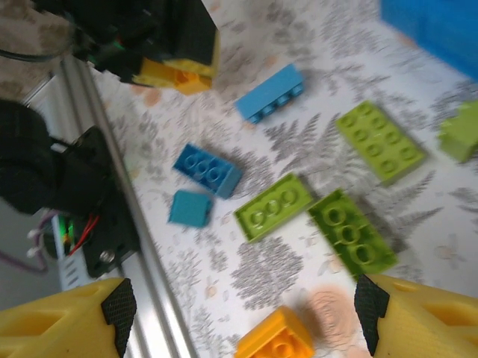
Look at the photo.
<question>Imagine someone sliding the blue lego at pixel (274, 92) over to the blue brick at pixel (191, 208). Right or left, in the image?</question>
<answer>left</answer>
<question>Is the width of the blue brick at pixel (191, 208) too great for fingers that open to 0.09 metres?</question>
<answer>no</answer>
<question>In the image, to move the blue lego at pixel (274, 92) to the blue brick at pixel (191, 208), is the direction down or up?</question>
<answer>down</answer>
